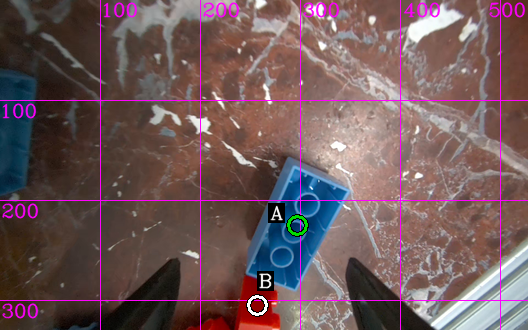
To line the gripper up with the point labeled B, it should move 0.1 in left and 1.4 in down.
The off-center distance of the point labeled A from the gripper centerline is 0.8 in right.
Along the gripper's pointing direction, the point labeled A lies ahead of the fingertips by 0.6 in.
